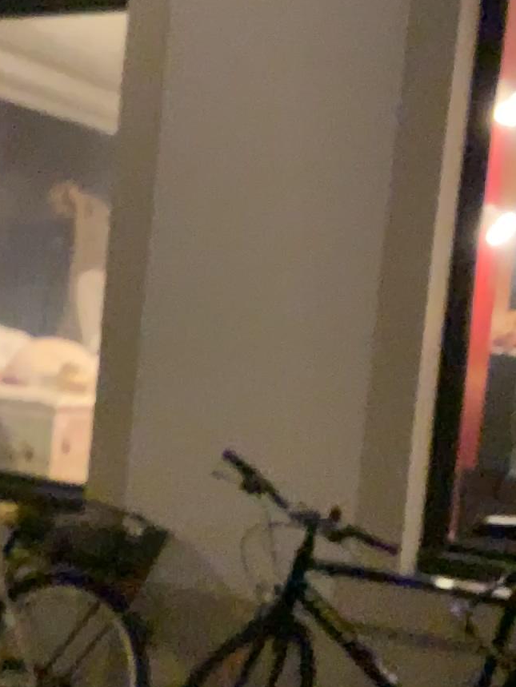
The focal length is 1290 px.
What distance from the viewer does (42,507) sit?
4414 millimetres

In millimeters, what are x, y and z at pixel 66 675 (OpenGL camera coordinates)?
(-659, -1143, -4339)

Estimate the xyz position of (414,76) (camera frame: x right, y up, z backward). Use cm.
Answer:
(47, 80, -396)

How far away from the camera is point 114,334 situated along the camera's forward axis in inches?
171

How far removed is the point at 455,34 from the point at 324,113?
0.47 meters

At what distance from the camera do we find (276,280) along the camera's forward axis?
4.14 m

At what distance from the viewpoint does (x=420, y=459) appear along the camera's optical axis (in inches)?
151

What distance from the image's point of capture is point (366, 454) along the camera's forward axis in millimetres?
3991

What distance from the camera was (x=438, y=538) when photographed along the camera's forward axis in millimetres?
3769

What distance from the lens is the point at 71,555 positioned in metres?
4.10

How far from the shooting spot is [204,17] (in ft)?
14.1

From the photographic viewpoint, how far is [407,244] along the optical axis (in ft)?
12.9

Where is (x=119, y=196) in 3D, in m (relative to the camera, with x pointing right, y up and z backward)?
(-0.47, 0.49, -4.35)
